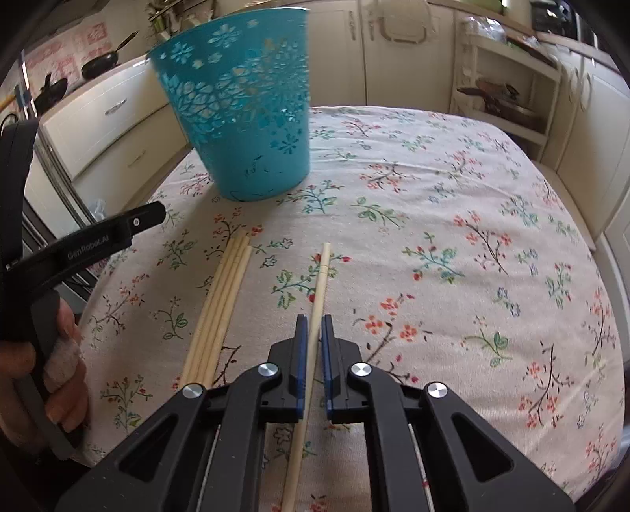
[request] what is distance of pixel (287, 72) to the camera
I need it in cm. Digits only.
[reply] 13.0
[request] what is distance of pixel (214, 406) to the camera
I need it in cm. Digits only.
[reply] 6.6
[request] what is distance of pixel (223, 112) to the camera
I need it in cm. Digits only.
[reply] 13.3
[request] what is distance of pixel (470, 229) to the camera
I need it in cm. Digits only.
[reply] 16.0
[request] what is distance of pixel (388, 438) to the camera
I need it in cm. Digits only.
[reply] 4.9
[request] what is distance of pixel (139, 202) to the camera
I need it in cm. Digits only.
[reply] 106.2
